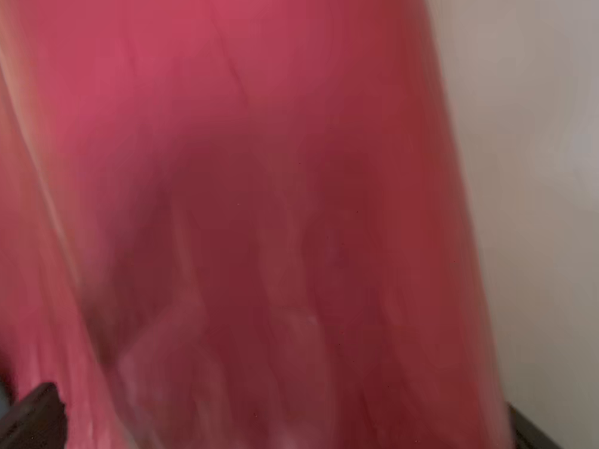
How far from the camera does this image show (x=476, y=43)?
0.321 feet

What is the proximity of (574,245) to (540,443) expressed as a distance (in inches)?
1.55

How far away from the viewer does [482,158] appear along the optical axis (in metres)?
0.100

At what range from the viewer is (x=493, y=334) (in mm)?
104

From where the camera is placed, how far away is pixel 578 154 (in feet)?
0.306

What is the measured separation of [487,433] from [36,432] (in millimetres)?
93

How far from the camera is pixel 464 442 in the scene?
9.5 centimetres

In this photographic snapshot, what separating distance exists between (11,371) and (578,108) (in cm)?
21.1

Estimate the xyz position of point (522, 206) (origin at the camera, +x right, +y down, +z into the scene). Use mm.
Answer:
(51, -4, 98)

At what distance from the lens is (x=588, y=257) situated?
95 mm

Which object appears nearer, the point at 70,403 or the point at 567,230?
the point at 567,230

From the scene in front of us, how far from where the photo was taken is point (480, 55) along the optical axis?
98 mm

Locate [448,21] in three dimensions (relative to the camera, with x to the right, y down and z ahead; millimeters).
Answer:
(37, -48, 99)

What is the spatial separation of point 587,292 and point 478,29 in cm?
6.1

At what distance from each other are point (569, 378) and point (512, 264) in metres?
0.025

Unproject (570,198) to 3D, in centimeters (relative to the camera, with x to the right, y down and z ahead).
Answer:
(5.9, -0.6, 9.5)

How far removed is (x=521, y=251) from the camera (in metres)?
0.100

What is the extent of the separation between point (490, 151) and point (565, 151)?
1.5cm

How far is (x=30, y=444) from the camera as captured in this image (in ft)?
0.267
